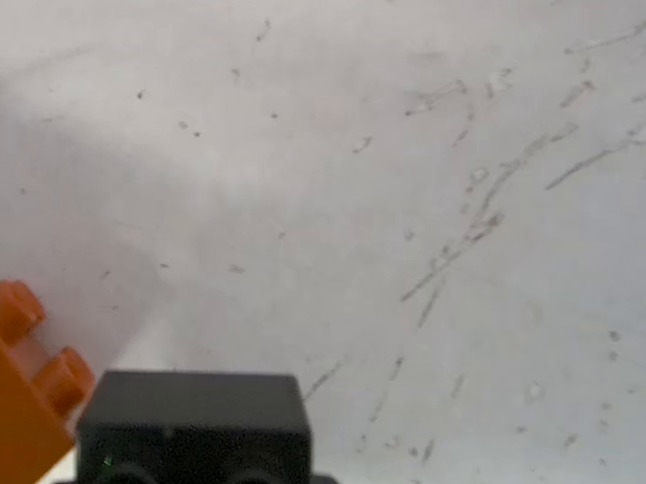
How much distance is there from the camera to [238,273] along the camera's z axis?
0.129m

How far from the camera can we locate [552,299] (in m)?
0.138

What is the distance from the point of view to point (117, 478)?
79 millimetres

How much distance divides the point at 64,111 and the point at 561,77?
10.2 cm

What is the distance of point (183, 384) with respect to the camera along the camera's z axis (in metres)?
0.096

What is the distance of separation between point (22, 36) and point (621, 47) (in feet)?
0.402

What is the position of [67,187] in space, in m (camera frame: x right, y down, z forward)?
(-0.054, -0.011, 0.122)

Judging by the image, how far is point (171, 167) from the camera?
0.125 metres

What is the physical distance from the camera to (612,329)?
14.0cm

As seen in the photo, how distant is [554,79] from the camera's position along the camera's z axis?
134 millimetres

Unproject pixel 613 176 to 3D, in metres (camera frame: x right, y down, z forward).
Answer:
(0.055, -0.013, 0.138)

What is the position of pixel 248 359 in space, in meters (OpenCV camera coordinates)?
(-0.017, 0.022, 0.131)

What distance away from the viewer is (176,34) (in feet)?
0.401

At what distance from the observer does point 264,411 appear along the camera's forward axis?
0.088 meters

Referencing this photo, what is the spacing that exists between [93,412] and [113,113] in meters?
0.062

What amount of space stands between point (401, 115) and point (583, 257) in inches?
1.74

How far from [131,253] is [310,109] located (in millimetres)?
47

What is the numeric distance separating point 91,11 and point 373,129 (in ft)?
0.208
